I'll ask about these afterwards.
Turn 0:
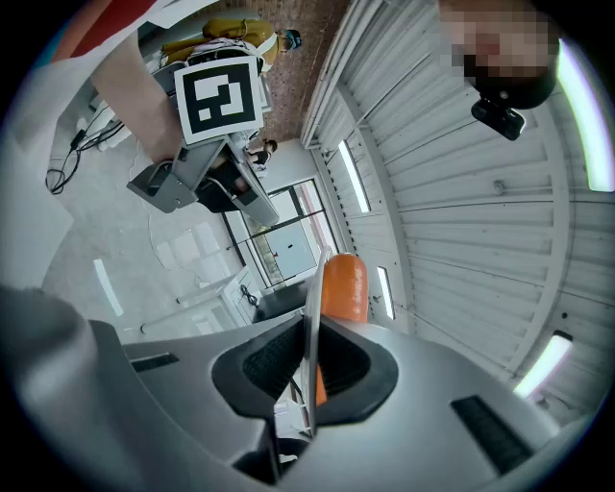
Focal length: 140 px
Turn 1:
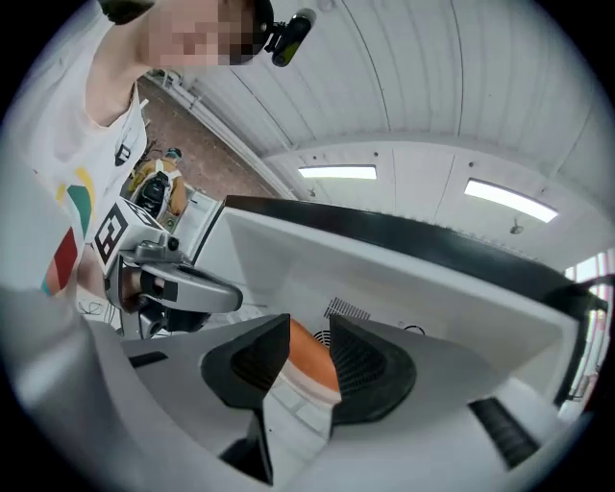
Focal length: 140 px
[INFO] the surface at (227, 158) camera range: 2.28 m
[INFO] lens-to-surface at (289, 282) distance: 0.34 m
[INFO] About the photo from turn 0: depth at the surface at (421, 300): 2.09 m
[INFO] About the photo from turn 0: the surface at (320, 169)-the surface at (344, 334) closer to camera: the surface at (344, 334)
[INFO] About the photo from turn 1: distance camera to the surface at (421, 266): 0.07 m
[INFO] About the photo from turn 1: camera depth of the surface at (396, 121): 1.11 m
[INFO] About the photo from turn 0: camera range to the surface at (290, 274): 3.49 m
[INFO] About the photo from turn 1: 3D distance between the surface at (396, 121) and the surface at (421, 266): 1.87 m
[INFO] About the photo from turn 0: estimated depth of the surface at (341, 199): 3.58 m
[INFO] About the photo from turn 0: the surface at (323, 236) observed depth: 4.06 m
